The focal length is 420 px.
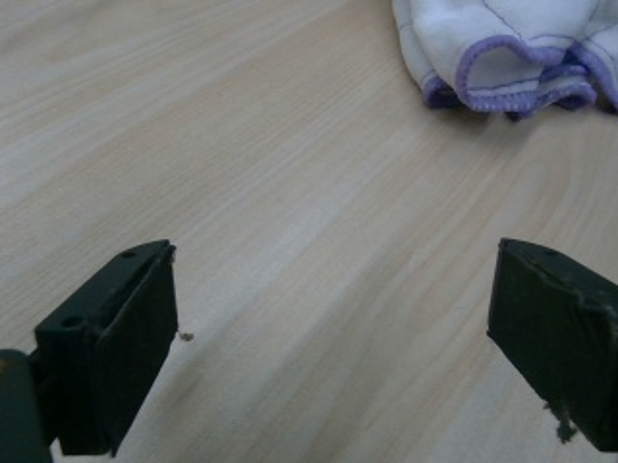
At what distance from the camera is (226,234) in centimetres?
13.9

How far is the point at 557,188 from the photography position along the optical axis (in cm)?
17.5

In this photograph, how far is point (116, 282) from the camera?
0.243ft

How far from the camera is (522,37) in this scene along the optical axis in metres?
0.162

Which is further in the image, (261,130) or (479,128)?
(479,128)

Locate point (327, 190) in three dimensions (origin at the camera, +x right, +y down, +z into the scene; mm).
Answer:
(7, -15, 155)

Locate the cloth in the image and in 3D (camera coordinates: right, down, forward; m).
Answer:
(526, 49), at (0.082, -0.069, 0.159)

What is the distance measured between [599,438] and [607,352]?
14mm

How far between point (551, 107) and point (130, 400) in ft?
0.716

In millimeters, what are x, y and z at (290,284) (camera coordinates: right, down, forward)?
(-6, 17, 133)

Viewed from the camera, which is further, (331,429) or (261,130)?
(261,130)

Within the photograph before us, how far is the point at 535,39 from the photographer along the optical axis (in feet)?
0.536

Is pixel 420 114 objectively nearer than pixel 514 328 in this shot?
No

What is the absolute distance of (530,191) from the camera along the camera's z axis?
0.563 ft

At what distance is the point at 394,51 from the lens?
20.8cm

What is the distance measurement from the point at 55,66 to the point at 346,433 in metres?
0.175

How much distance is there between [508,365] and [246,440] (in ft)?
0.269

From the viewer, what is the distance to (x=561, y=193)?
174 millimetres
